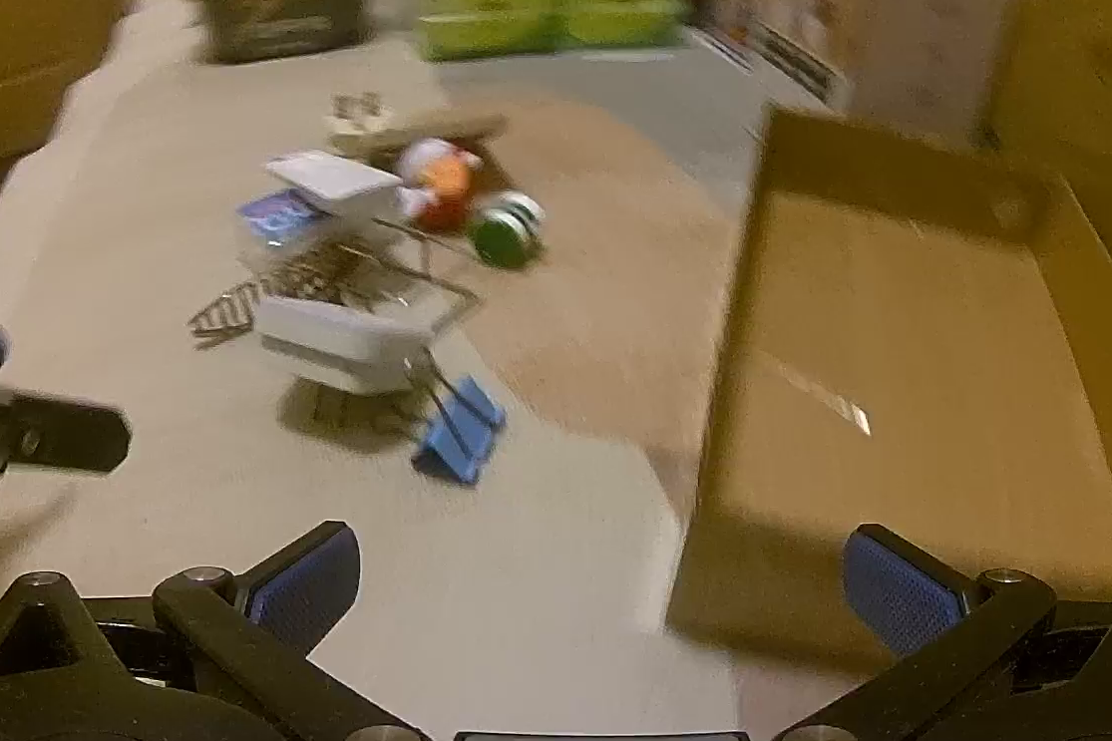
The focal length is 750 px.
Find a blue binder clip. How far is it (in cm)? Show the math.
Location: (466, 424)
Endpoints: (431, 420), (495, 438)
Size in the image = √((495 − 431)² + (438 − 420)²) = 66 px
Actual size ≈ 2.7 cm
Depth = focal length × actual size ÷ size in the image = 750 × 2.7 ÷ 66 = 30.7 cm
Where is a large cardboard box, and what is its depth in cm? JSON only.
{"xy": [942, 365], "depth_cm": 36.1}
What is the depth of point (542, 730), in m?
0.215
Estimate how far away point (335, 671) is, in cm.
22.4
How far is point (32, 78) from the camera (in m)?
1.422
